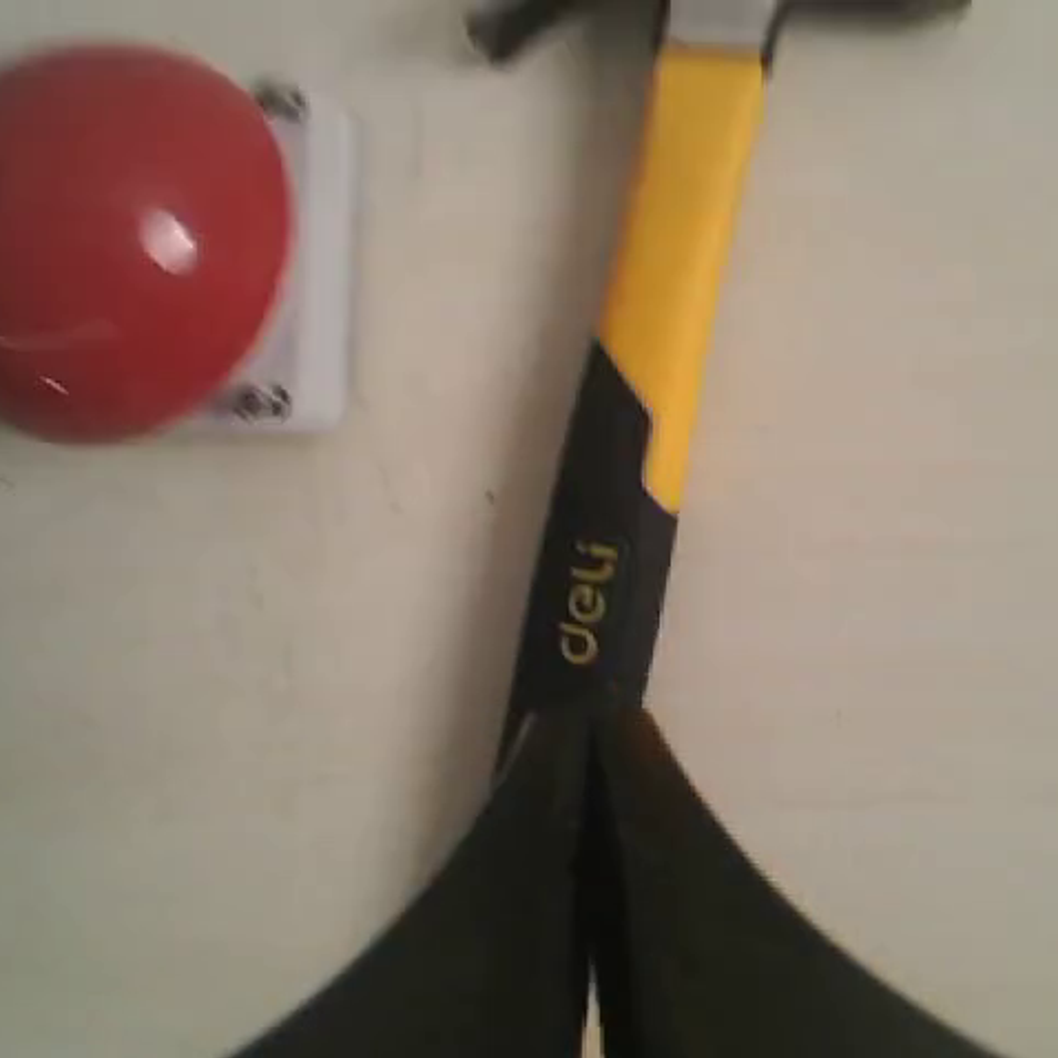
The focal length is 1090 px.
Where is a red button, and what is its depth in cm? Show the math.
Location: (89, 242)
Edge pixels: (89, 47), (89, 441)
Span in pixels = 441 - 47 = 394 px
Physical span: about 8.7 cm
Depth = focal length * physical span / span in pixels = 1090 * 8.7 / 394 = 24.1 cm
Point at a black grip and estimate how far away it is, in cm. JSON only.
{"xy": [596, 600], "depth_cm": 24.4}
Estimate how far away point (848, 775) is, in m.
0.257
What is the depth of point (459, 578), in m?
0.278
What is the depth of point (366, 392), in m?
0.286
